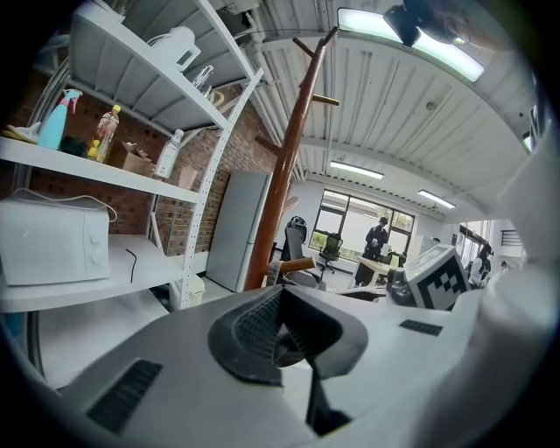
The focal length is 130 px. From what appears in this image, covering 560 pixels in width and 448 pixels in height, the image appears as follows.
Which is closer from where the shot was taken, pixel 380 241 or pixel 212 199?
pixel 212 199

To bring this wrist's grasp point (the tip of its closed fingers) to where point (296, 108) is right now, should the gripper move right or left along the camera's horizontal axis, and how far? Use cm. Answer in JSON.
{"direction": "right", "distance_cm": 2.4}

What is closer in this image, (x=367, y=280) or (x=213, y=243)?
(x=213, y=243)

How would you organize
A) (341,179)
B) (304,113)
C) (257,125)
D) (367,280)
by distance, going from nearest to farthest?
(304,113) → (257,125) → (367,280) → (341,179)

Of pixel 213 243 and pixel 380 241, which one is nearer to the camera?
pixel 213 243

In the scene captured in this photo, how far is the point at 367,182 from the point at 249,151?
3381 mm

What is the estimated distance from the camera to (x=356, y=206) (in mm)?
3758

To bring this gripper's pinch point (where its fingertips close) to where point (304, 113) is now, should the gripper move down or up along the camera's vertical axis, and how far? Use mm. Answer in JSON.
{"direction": "up", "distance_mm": 267}

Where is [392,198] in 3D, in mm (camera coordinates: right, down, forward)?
(3475, -742, 3357)

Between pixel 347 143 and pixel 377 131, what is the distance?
0.64m

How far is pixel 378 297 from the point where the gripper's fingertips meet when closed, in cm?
13.8

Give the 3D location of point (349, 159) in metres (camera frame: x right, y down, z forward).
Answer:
(1.608, -1.456, 2.712)

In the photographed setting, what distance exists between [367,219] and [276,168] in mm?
4359

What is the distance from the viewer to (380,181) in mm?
3060

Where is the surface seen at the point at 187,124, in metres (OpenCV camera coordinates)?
(-0.591, -0.621, 0.624)

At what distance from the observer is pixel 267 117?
66.92 inches

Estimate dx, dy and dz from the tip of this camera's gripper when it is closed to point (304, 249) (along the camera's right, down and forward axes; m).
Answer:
(0.738, 0.801, 3.847)

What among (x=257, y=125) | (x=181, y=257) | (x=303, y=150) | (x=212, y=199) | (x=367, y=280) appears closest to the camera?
(x=181, y=257)

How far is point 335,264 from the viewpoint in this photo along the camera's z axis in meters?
3.73

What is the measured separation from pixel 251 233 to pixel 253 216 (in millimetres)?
184

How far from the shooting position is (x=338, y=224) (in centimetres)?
384.2

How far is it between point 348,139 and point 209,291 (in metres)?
3.28

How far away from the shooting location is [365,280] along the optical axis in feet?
7.80

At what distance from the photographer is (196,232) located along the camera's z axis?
0.63 meters

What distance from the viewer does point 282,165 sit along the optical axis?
216mm

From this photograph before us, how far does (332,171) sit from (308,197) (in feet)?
3.54

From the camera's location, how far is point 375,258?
2.47 metres
